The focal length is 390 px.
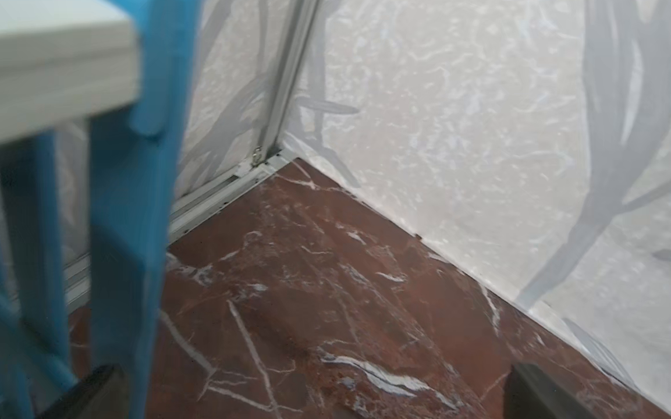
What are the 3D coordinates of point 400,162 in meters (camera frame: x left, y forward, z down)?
(-0.081, 0.505, -0.058)

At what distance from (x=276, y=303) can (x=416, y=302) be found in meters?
0.15

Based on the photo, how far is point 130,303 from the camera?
92mm

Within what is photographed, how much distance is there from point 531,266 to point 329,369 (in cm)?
28.5

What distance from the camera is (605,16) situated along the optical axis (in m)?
0.35

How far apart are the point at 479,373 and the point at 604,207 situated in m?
0.21

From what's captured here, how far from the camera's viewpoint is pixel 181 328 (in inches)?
12.42

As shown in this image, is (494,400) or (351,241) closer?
(494,400)

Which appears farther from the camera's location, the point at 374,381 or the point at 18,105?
the point at 374,381

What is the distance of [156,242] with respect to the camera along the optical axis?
3.14 inches

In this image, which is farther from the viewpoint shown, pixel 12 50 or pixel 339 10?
pixel 339 10

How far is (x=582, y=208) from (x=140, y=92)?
0.48 m

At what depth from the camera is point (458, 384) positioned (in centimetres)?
38.2

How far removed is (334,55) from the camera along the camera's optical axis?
47.9 centimetres

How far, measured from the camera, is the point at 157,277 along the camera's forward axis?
86 millimetres

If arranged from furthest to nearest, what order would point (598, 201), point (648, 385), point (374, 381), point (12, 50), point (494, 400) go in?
point (648, 385)
point (598, 201)
point (494, 400)
point (374, 381)
point (12, 50)

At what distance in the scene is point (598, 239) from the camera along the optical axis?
445 millimetres

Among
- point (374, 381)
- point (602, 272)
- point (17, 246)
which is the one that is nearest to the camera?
point (17, 246)

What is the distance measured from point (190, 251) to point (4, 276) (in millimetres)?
225

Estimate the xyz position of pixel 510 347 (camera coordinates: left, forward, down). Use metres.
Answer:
(-0.180, 0.438, 0.131)

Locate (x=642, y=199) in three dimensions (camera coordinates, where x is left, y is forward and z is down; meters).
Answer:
(-0.304, 0.410, -0.012)

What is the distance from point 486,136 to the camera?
1.461 ft

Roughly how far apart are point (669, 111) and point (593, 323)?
237 millimetres
